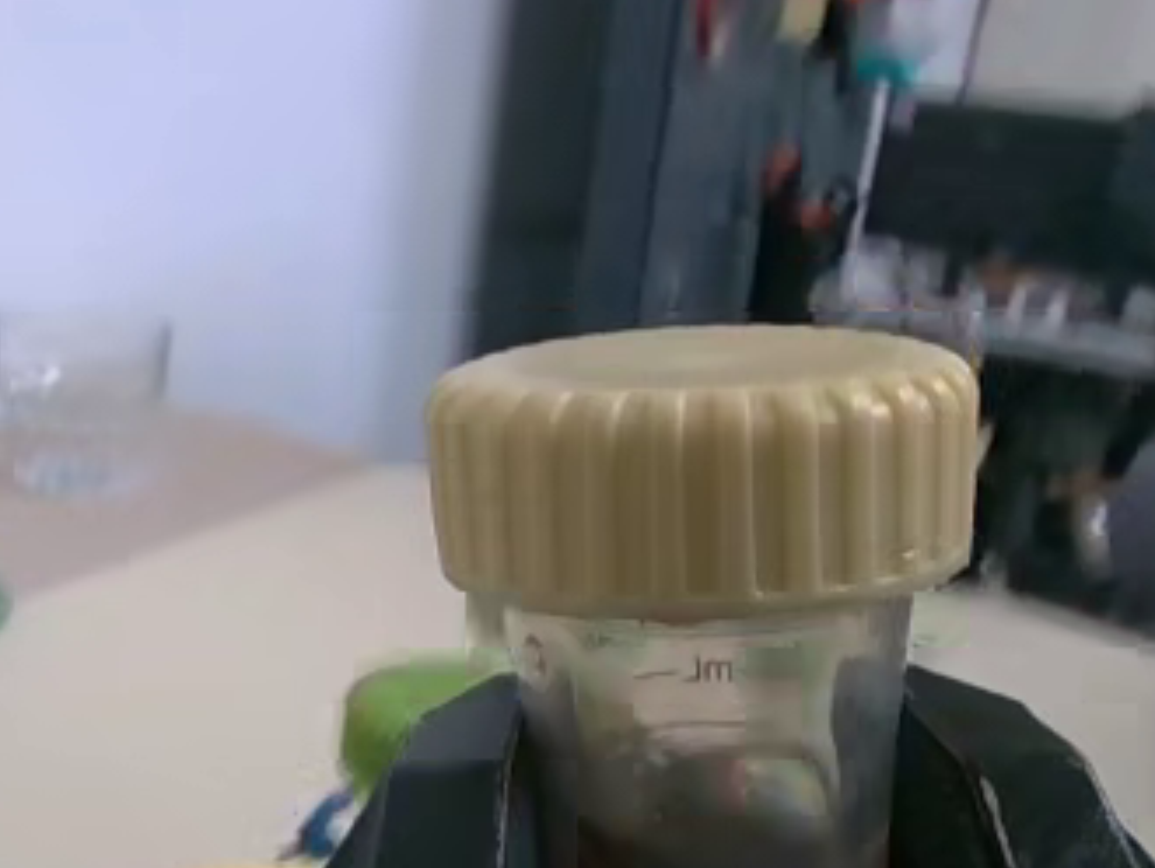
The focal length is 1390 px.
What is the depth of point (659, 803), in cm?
8.0
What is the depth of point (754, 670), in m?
0.076
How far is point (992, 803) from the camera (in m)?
0.075
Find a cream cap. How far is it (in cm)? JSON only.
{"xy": [642, 470], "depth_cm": 7.3}
